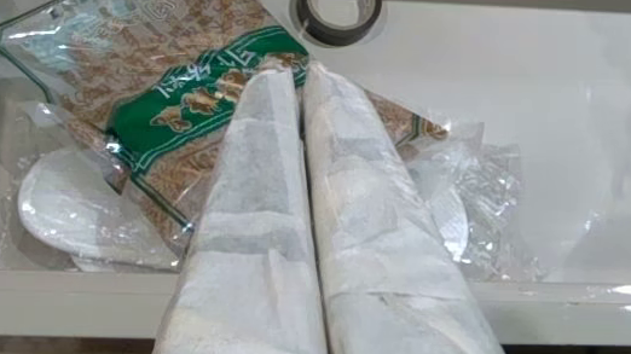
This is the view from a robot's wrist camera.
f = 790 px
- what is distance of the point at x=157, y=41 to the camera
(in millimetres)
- 553 mm.
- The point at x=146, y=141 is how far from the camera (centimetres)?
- 46.1 cm.
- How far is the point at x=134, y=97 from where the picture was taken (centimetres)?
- 49.3 cm.
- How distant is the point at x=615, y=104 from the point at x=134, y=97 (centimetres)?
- 38.6 cm.
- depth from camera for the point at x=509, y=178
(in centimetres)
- 61.6 cm.
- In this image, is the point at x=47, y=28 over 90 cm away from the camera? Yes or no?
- No.
